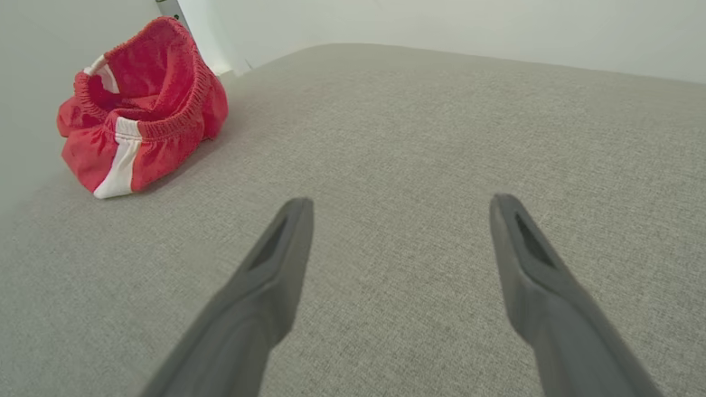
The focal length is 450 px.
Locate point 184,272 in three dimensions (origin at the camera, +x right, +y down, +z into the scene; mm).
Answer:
(-102, 46, 290)

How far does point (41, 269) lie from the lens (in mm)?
357

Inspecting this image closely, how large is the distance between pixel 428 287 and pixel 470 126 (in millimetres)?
155

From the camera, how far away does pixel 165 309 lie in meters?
0.27

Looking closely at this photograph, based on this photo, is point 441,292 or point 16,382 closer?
point 441,292

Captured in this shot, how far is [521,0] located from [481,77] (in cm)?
23.7

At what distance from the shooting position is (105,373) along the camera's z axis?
259 mm

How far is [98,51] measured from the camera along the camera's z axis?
1.00 meters

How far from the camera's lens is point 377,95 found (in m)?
0.41

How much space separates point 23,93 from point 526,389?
3.588ft

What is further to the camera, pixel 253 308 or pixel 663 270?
pixel 663 270

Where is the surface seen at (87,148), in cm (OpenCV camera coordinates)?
(-20.5, -3.9, 37.5)

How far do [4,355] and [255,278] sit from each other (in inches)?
12.09

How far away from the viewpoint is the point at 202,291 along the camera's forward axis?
272mm

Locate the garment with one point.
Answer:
(142, 108)

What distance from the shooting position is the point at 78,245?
0.36 meters

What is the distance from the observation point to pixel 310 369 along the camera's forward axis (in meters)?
0.21

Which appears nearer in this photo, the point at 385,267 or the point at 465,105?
the point at 385,267
